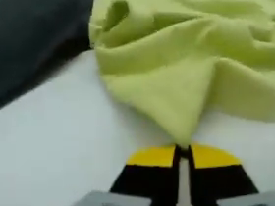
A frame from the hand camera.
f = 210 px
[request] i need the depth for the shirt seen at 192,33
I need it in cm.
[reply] 15.0 cm
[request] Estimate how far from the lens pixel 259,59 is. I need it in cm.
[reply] 18.1 cm
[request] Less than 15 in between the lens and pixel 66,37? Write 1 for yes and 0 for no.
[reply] 1
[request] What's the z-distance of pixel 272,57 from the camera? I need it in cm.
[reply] 18.1 cm
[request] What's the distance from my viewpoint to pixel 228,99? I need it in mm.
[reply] 158 mm
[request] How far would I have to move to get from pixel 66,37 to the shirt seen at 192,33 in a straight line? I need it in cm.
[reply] 11.0 cm
